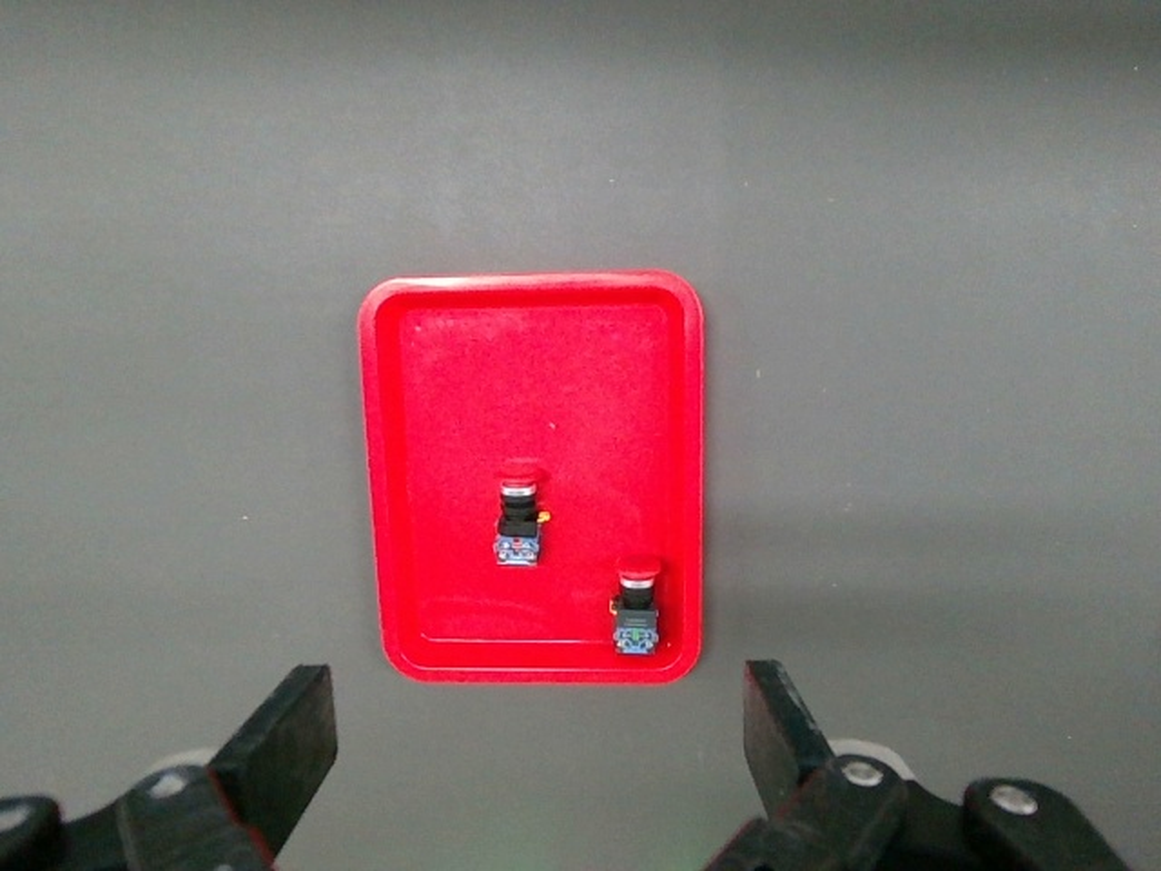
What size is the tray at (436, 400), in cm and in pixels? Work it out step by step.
Actual size: about 33.2 cm
Edge pixels: (531, 276), (531, 681)
Size in the image = 681 - 276 = 405 px
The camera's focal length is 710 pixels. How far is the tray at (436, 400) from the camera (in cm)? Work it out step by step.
Depth = focal length * actual size / size in the image = 710 * 33.2 / 405 = 58.2 cm
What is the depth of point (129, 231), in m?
0.570
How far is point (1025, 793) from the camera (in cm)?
9.6
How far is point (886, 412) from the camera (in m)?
0.560
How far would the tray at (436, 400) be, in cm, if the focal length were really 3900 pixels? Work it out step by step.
Depth = focal length * actual size / size in the image = 3900 * 33.2 / 405 = 319.7 cm
